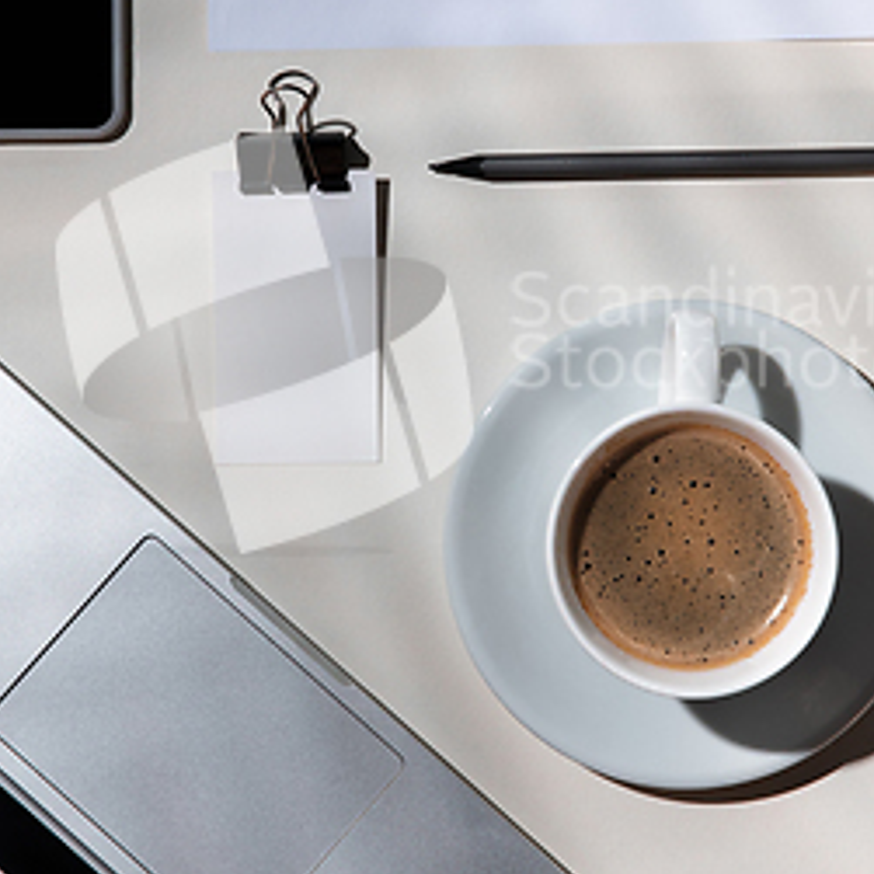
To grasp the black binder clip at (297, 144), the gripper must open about 36 millimetres.
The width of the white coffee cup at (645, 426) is 81 millimetres.
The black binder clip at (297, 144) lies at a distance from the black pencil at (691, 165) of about 121 millimetres.
